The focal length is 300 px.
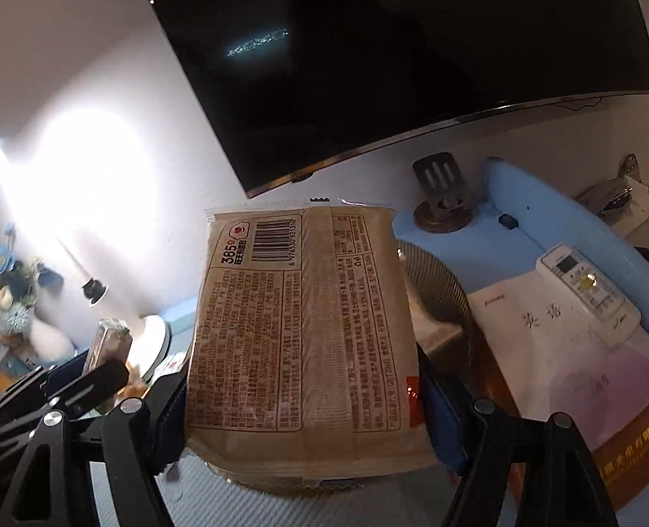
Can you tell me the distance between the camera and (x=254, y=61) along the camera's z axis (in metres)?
0.225

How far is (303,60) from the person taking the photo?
9.13 inches

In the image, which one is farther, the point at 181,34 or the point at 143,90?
the point at 143,90

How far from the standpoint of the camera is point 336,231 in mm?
125

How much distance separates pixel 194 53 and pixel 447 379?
309 millimetres

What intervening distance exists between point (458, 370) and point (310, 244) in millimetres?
144

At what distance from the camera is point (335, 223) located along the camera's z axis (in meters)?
0.127

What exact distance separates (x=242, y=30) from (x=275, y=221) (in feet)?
0.716

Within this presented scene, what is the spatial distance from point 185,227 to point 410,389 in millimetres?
420

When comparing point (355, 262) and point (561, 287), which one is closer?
point (355, 262)

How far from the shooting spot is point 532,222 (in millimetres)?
312

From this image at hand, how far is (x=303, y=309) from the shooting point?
0.103 meters

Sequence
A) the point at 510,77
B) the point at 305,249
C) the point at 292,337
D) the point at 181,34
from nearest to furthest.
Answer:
the point at 292,337
the point at 305,249
the point at 181,34
the point at 510,77

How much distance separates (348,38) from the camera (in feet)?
0.734

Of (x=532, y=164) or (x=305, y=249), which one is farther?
(x=532, y=164)

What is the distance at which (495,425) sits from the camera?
0.203ft

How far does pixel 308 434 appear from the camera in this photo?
0.262ft

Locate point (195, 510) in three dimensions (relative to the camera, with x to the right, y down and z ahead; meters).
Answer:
(-0.122, 0.243, 0.198)

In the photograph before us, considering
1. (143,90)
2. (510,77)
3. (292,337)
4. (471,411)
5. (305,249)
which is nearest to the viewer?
(471,411)

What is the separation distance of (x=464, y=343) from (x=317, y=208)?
0.141 meters

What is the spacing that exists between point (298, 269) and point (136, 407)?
0.244 ft

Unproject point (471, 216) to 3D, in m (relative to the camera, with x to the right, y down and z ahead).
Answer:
(0.213, -0.068, 0.393)

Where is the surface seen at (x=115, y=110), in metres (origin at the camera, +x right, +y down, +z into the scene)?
(-0.283, -0.214, 0.296)
